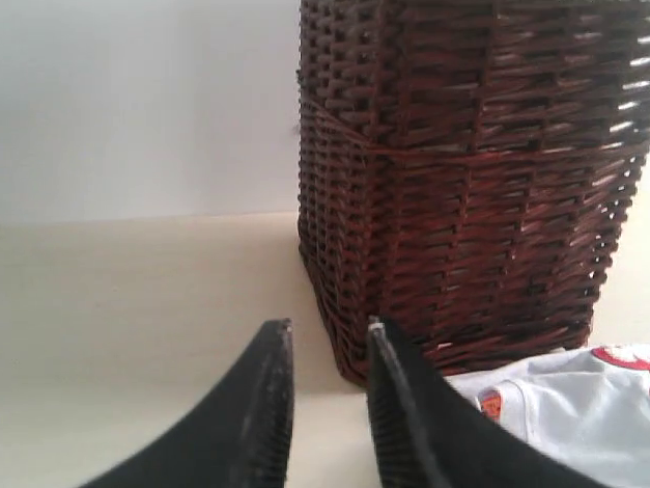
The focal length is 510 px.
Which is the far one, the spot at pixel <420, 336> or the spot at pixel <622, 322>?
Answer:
the spot at pixel <622, 322>
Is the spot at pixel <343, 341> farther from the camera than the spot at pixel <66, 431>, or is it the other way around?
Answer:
the spot at pixel <343, 341>
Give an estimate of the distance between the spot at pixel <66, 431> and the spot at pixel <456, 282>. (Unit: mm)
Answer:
296 millimetres
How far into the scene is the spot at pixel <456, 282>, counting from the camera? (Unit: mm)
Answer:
376 millimetres
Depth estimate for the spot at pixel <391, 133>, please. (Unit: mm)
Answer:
317 millimetres
